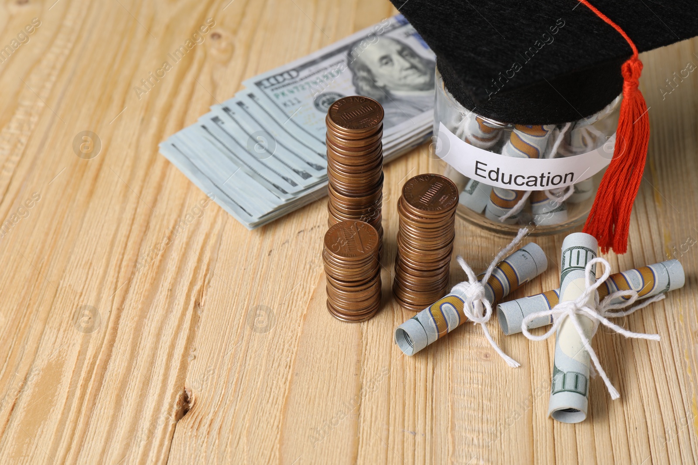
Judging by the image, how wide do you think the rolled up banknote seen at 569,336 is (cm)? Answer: 1.1 centimetres, roughly.
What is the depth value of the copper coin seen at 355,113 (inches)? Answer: Estimated at 12.5 inches.
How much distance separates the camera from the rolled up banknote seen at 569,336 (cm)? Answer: The depth is 31.7 centimetres.
